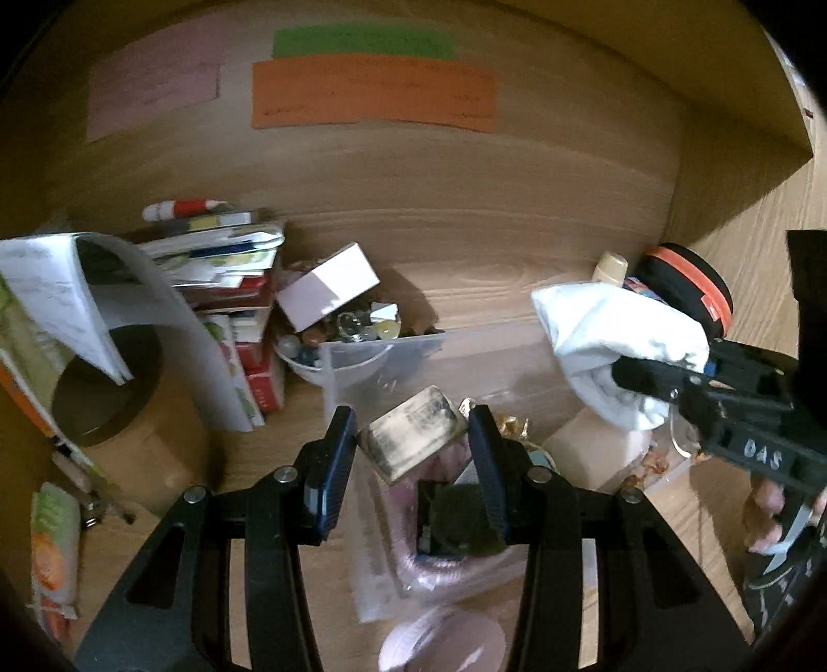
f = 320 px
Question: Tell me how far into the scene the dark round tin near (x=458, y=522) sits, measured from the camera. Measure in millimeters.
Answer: approximately 121 mm

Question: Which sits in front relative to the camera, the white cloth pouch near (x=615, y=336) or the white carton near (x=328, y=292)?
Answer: the white cloth pouch

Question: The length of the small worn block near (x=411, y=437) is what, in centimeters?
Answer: approximately 3.8 cm

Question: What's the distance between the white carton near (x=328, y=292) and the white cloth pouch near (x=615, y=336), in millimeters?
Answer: approximately 185 mm

